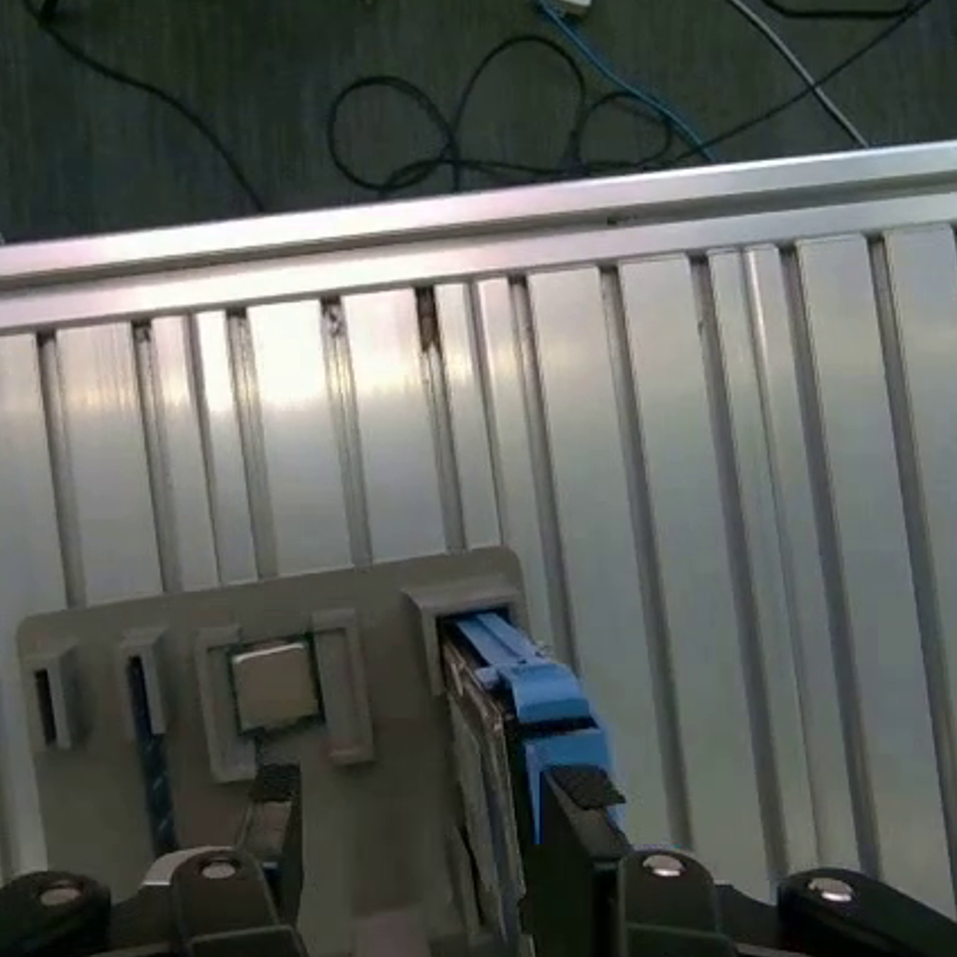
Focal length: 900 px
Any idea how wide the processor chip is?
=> 3.1 cm
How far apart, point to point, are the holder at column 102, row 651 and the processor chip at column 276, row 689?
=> 7.2 cm
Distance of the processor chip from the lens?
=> 35.5 cm
